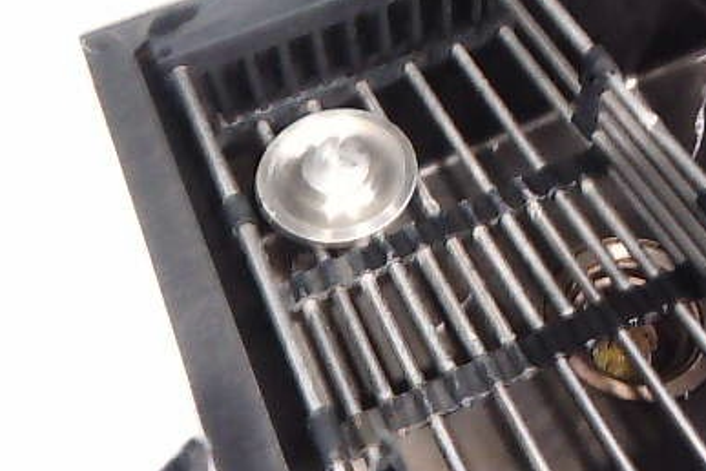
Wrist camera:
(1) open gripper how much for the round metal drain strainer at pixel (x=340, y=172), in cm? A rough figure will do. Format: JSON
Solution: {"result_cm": 9}
